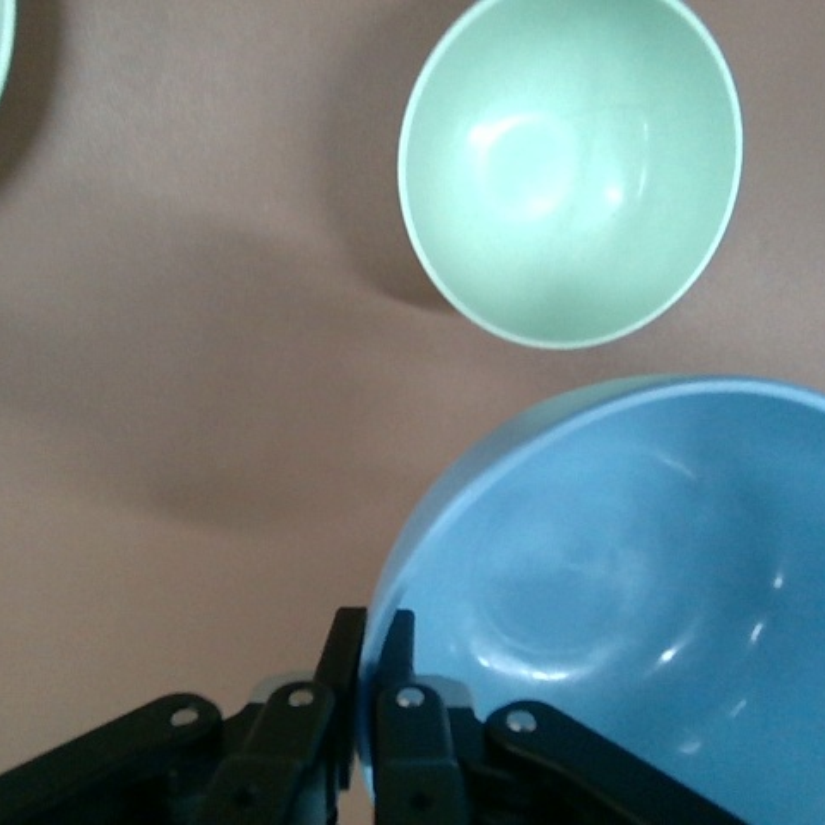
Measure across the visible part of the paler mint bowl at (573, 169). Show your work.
True span ≈ 13.5 cm
Edge pixels: (397, 175), (741, 175)
Span in pixels = 741 - 397 = 344 px
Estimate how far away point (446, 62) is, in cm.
23.7
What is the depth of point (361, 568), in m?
0.351
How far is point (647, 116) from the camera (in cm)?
27.7
